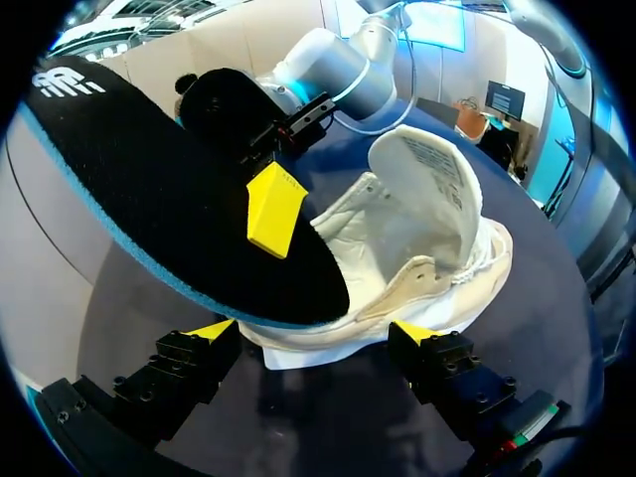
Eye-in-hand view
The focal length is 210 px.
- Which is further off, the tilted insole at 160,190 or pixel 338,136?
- Pixel 338,136
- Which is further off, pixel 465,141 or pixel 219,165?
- Pixel 465,141
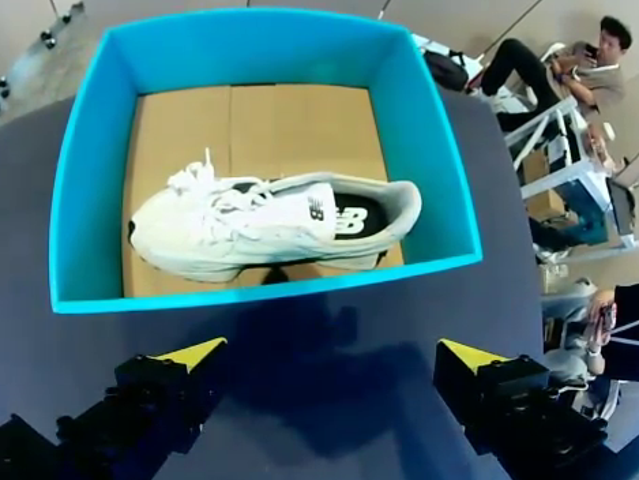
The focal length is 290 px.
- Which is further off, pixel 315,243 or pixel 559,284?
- Pixel 559,284
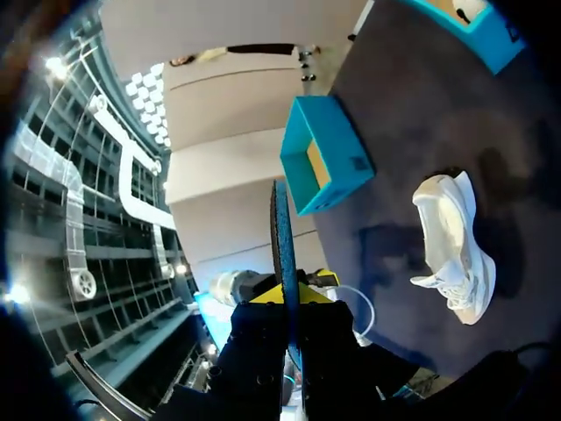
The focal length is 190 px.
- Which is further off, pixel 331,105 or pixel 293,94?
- Pixel 293,94
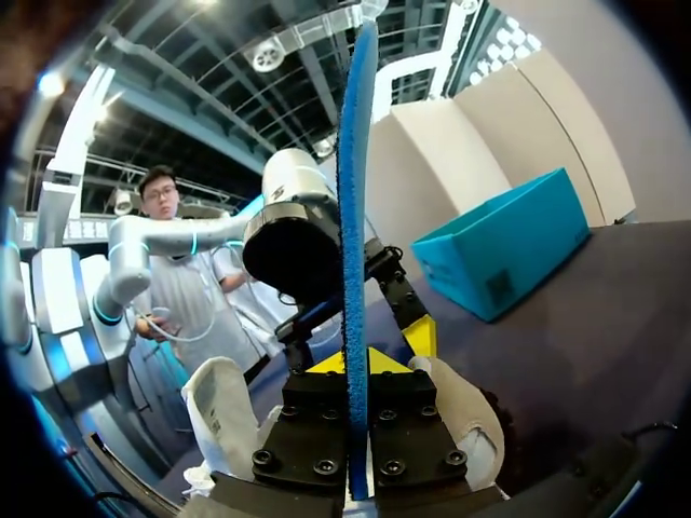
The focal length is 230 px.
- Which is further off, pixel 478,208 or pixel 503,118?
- Pixel 503,118
